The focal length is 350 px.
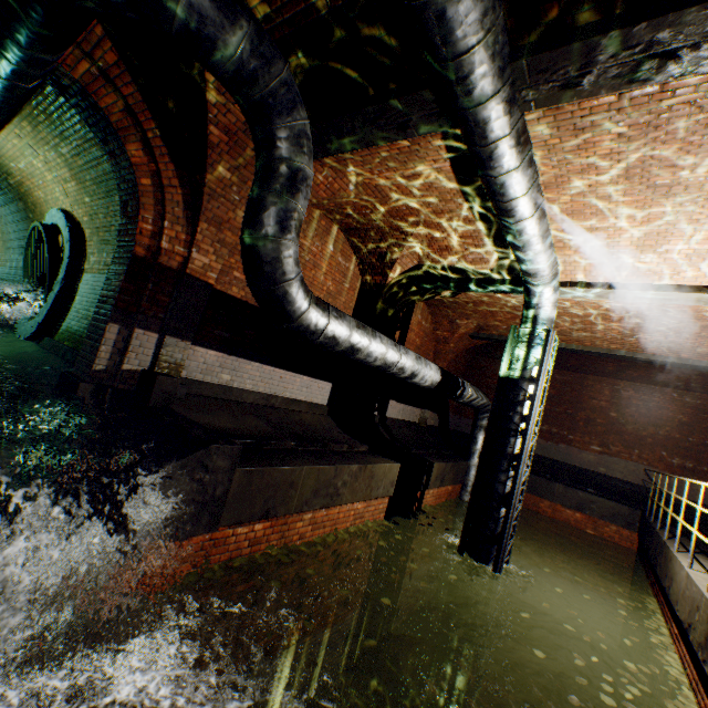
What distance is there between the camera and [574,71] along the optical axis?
2947 mm

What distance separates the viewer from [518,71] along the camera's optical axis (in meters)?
3.07

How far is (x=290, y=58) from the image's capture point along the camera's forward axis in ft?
12.8

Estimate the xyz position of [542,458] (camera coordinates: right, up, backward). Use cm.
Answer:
(797, -442, -1495)

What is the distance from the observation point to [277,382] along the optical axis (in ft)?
24.7

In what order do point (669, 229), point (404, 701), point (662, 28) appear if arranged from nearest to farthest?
point (662, 28), point (669, 229), point (404, 701)

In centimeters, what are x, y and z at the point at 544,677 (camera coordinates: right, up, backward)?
(529, -898, -982)

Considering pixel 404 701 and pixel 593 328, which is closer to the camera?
pixel 404 701

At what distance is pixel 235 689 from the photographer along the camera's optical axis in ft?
15.9

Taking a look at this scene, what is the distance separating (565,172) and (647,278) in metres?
2.95

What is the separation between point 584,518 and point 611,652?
3.65 m

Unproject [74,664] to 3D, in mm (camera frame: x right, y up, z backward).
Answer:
(-2507, -2785, -3178)

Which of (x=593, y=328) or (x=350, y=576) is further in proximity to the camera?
(x=593, y=328)

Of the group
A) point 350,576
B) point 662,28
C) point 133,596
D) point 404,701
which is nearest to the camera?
point 662,28

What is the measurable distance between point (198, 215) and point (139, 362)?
238 cm

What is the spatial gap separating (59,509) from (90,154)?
22.9ft

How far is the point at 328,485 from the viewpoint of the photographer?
565 cm

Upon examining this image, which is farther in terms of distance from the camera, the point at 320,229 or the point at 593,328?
the point at 593,328

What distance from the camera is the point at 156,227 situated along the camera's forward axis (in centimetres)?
520

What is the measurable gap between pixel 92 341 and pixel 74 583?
3.28 m

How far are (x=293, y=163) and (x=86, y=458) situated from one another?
140 inches

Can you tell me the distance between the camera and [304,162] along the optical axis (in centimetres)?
373

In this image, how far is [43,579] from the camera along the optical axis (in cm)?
289
